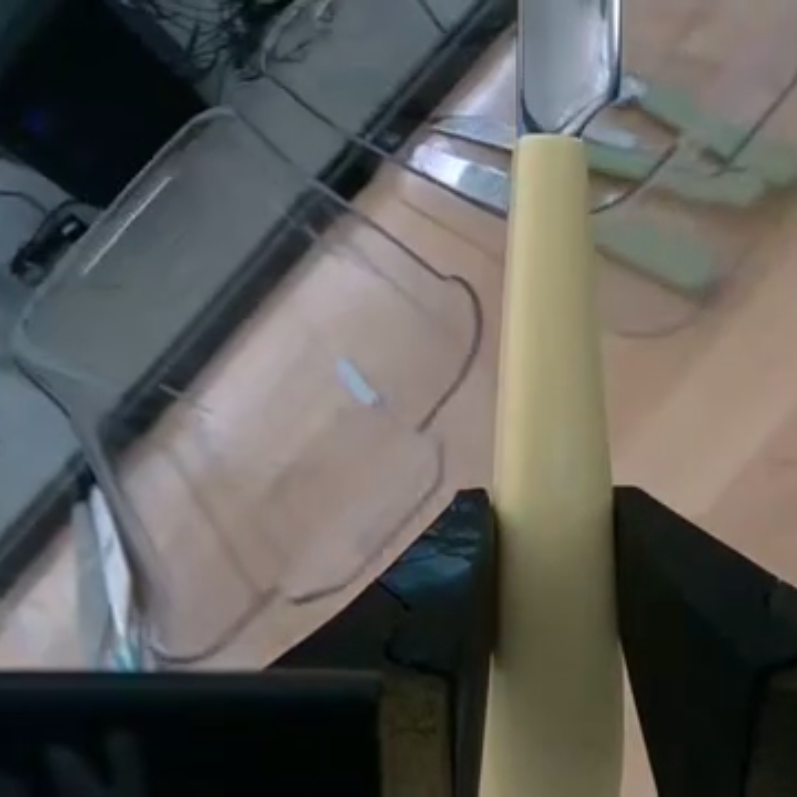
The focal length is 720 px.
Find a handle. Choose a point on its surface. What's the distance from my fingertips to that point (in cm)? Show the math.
Where the fingertips would meet: pixel (544, 531), depth ≈ 11.0 cm
Handle: pixel (552, 749), depth ≈ 9.9 cm
Forward = object depth - fingertip depth = 9.9 - 11.0 = -1.1 cm
Right of the fingertips ≈ 0.0 cm
Down from the fingertips ≈ 2.9 cm
Distance = √(forward² + right² + down²) = √((-1.1)² + 0.0² + 2.9²) = 3.1 cm
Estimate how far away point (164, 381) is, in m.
0.452
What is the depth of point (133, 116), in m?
2.215
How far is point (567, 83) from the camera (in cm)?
18.5
